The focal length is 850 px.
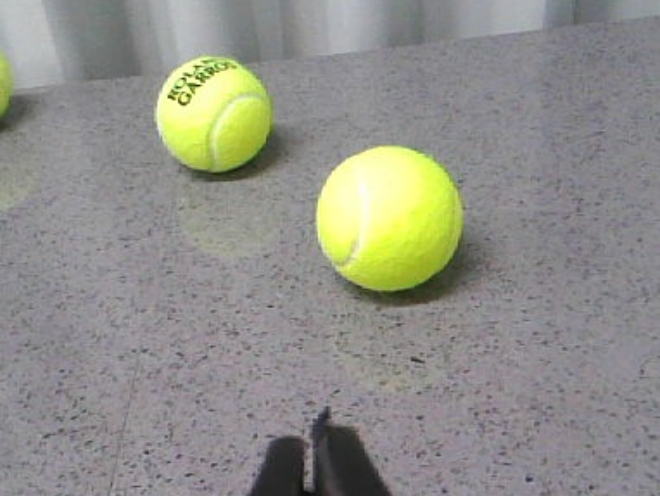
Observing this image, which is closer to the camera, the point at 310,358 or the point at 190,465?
the point at 190,465

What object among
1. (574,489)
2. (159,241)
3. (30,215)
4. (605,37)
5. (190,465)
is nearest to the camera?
(574,489)

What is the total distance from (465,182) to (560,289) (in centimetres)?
10.8

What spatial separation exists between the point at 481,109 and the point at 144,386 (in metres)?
0.299

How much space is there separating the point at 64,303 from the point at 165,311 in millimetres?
54

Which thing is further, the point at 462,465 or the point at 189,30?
the point at 189,30

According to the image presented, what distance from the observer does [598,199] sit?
0.453 meters

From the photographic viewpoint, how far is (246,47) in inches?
26.80

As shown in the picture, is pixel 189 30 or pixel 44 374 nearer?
pixel 44 374

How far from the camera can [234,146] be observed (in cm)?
48.9

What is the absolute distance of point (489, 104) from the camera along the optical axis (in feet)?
1.833

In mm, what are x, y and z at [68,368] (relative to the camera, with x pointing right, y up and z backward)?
(-117, -54, -375)

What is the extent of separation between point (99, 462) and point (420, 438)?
12.5 cm

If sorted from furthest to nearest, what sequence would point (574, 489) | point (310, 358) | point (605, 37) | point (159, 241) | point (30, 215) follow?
point (605, 37)
point (30, 215)
point (159, 241)
point (310, 358)
point (574, 489)

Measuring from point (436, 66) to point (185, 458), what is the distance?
1.257ft

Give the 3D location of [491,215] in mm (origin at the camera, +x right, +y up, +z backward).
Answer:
(84, 17, -449)

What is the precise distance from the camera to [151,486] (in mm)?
317

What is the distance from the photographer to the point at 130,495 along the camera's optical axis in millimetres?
314

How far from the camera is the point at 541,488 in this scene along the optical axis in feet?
0.991

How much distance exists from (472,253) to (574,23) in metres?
0.343

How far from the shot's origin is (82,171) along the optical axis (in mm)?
531

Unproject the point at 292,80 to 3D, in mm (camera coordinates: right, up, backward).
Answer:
(-27, 122, -620)

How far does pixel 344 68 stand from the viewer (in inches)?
24.78
